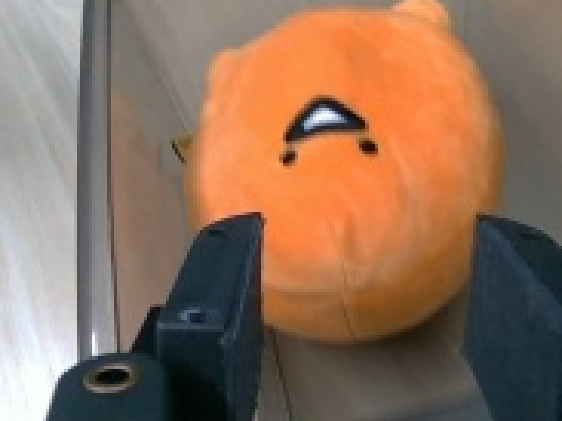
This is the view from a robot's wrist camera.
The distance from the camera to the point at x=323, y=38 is 24.7cm.
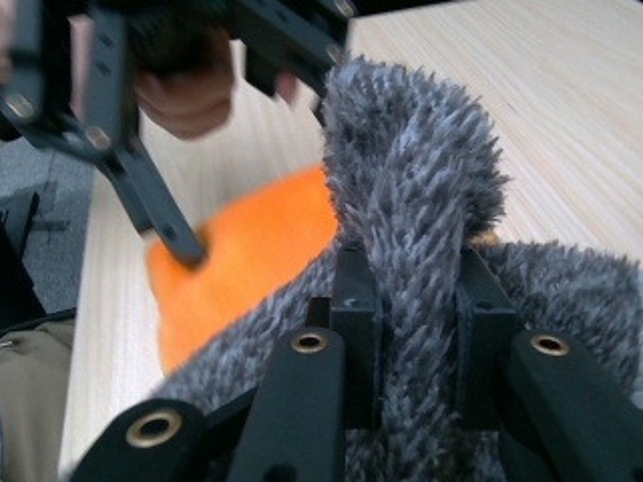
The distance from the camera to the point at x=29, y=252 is 125.6cm.
